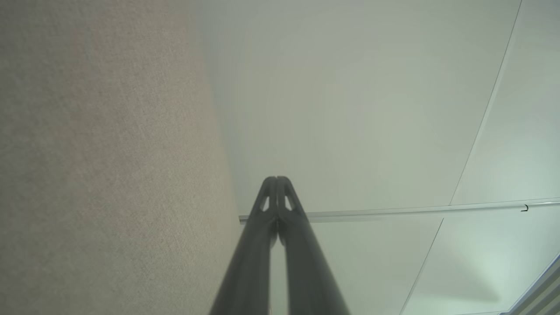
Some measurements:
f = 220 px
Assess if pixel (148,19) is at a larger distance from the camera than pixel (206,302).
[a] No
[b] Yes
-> a
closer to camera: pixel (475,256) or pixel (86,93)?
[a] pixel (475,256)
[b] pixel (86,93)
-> b
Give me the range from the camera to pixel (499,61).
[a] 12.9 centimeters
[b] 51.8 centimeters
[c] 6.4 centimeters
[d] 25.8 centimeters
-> b
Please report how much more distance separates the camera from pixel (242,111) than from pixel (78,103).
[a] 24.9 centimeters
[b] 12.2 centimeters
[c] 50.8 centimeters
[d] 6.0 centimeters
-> c
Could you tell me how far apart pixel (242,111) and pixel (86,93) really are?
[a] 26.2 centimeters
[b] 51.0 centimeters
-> b
